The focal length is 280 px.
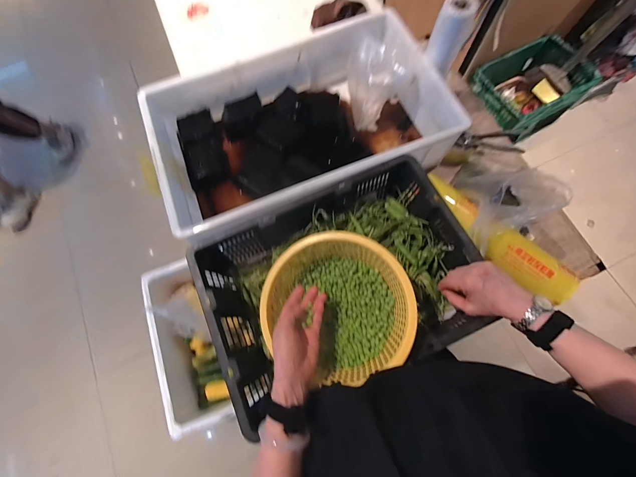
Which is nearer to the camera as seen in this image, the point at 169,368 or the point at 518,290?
the point at 518,290

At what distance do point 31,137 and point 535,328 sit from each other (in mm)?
2051

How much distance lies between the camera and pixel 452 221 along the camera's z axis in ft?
1.721

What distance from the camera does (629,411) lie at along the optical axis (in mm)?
334

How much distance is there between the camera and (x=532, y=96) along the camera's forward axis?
156.3cm

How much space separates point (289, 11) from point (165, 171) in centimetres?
59.3

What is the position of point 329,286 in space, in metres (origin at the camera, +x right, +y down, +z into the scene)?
(0.020, 0.090, 0.524)

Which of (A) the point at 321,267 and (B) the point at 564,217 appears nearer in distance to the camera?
(A) the point at 321,267

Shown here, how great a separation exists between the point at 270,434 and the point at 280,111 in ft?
2.362

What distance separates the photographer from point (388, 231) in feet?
1.965

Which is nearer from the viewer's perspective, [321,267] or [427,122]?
[321,267]

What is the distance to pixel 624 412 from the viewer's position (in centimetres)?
33.8

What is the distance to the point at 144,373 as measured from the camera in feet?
4.827

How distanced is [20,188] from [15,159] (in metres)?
0.135

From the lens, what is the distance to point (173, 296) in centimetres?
110.0

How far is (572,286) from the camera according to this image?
53.7cm

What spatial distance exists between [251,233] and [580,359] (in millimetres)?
543

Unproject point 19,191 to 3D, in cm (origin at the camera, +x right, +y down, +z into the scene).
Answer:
(-141.6, -22.2, 134.1)

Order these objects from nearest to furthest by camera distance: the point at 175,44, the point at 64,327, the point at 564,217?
the point at 564,217, the point at 175,44, the point at 64,327

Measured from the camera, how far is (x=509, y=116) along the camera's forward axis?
1404mm

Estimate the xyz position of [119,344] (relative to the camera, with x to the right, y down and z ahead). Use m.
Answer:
(-0.960, 0.514, 1.361)

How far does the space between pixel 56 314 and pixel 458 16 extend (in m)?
1.743

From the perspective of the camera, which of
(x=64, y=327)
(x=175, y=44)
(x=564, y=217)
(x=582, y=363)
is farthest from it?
(x=64, y=327)
